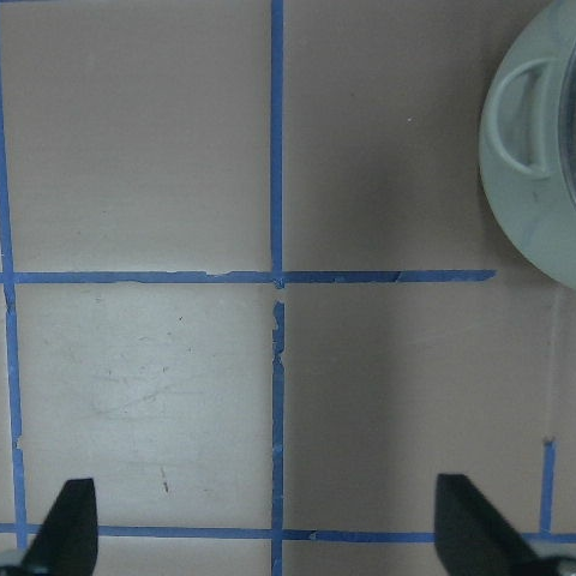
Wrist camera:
Compute the up-down displacement of the pot @ x=538, y=155 from the gripper's pointing axis in the tool frame. Use cm. Number only. Count up as positive.

11.9

In image terms, is the pot @ x=538, y=155 left of the end effector?

No.

Find the depth of the pot @ x=538, y=155. Use cm. Number only.

34.3

